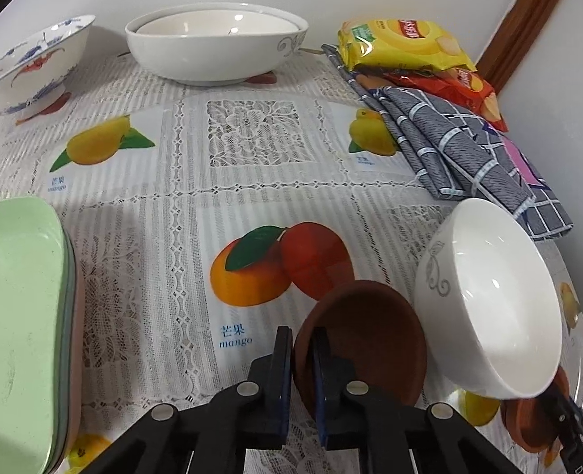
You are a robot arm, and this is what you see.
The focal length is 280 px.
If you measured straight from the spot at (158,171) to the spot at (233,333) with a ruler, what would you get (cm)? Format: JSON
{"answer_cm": 12.1}

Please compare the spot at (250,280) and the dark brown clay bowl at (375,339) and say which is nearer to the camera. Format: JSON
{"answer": "dark brown clay bowl at (375,339)"}

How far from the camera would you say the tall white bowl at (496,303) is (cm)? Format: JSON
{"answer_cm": 15.4}

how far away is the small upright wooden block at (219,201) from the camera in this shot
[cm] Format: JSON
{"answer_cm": null}

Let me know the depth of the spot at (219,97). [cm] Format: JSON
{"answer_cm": 22.6}

